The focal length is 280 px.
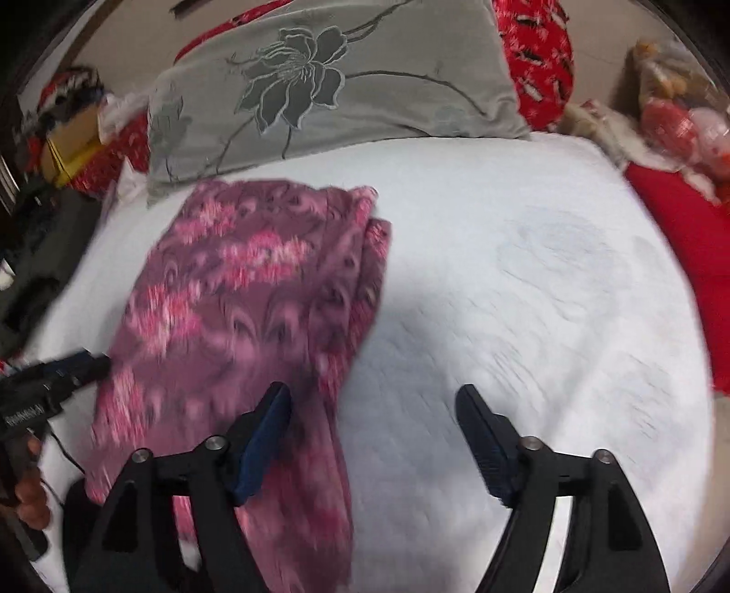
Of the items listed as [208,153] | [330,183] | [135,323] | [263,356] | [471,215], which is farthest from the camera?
[208,153]

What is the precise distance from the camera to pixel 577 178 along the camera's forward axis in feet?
0.723

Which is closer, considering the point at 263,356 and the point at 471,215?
the point at 263,356

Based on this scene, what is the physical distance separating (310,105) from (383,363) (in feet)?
1.052

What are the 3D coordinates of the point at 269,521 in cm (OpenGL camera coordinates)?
(-4.2, -9.0, -9.0)

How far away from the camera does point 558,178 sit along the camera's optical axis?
0.729ft

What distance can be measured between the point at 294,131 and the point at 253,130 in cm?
6.2

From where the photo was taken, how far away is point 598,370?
128 mm

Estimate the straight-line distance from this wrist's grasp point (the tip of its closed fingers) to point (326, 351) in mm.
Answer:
28

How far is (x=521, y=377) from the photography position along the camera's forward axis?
13.9cm

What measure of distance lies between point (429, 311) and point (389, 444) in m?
0.083

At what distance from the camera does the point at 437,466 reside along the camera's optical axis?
125mm

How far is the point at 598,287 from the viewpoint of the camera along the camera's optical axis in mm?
155

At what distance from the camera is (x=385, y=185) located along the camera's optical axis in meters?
0.249

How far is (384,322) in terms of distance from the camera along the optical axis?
172 mm

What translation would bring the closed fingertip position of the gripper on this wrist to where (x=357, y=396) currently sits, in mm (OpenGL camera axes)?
(-7, -11, -21)

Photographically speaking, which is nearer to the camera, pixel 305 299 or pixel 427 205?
pixel 305 299

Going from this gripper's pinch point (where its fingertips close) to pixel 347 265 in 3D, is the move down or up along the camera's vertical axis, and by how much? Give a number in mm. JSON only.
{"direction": "up", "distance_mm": 63}

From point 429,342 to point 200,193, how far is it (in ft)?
0.830

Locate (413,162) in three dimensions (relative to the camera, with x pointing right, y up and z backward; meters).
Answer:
(0.048, 0.157, -0.268)

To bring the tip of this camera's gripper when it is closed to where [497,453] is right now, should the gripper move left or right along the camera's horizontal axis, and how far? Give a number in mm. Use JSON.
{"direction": "right", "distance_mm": 38}

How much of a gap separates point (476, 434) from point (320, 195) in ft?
0.584

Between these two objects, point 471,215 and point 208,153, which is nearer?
point 471,215

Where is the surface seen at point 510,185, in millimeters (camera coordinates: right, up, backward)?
(135, 118, -224)

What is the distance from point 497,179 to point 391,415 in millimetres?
233

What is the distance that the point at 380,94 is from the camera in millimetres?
263

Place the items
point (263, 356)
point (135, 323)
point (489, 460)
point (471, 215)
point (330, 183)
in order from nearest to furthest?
point (489, 460) → point (263, 356) → point (135, 323) → point (471, 215) → point (330, 183)
